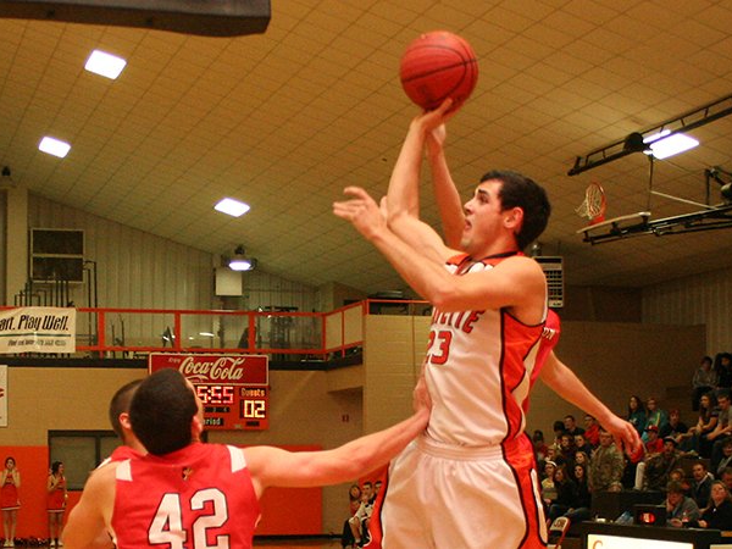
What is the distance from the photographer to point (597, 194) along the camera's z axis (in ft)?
49.6

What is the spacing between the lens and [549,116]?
14589mm

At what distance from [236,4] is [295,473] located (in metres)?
1.38

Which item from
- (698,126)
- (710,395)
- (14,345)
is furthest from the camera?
(14,345)

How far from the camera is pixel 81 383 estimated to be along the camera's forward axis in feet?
65.0

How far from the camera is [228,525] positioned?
10.1 ft

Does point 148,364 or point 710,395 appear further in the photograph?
point 148,364

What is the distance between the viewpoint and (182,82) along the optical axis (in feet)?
56.3

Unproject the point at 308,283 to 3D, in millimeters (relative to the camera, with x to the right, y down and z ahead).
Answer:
(-1358, 214, 26847)

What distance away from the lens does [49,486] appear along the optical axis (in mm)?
19042

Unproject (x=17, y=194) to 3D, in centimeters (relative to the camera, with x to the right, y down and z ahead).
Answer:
(-741, -170, 2439)

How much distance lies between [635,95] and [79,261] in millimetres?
14163

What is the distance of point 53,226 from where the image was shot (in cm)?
2495

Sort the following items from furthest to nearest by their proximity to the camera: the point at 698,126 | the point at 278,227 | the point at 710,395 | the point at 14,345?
the point at 278,227
the point at 14,345
the point at 710,395
the point at 698,126

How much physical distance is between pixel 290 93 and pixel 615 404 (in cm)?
858

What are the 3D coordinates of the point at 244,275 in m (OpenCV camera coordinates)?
(-2.79, 0.01, 26.37)

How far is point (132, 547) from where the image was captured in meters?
3.09

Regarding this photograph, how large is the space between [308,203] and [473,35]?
27.9 ft

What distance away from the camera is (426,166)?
17217 mm

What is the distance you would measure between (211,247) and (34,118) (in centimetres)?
623

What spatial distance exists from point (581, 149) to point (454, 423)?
12244 millimetres

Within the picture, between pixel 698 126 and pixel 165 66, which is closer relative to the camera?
pixel 698 126

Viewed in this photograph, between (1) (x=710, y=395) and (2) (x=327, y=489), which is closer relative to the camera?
(1) (x=710, y=395)
